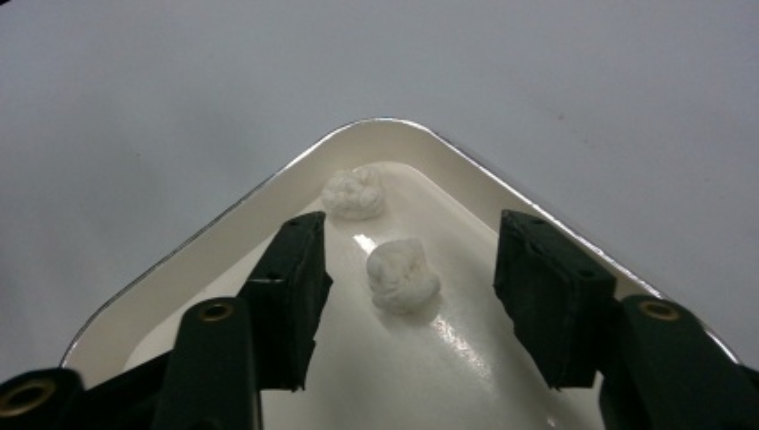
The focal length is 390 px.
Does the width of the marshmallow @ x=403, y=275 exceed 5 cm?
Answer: No
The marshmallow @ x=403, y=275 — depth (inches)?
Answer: ~4.4 in
